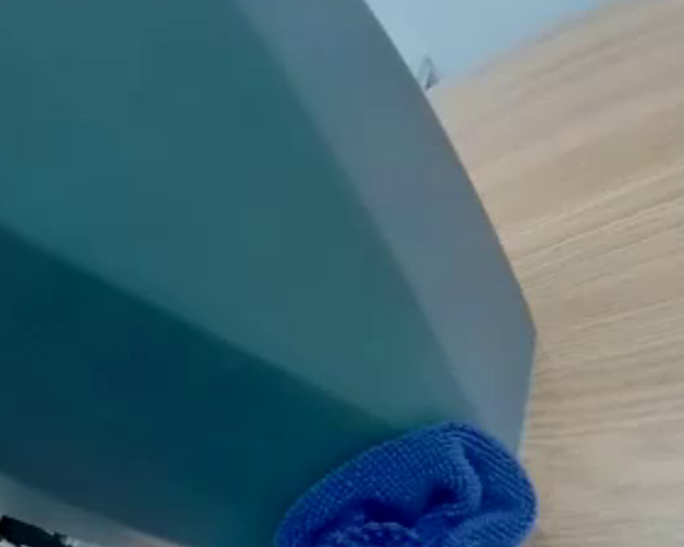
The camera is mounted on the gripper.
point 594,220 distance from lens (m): 0.151
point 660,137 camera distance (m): 0.165
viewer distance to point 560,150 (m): 0.223
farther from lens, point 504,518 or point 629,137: point 629,137
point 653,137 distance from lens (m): 0.169
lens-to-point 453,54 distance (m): 1.762
